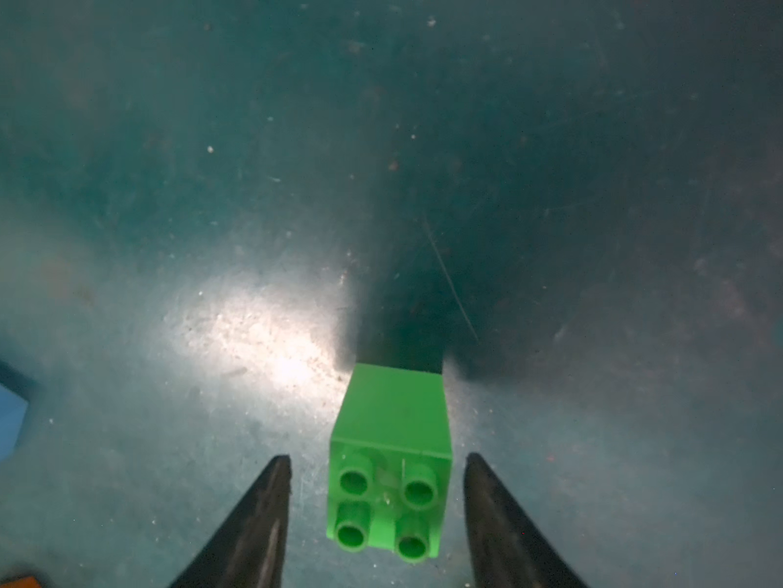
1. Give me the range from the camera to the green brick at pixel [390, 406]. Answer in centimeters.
9.6
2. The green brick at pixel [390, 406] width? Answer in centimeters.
3.1
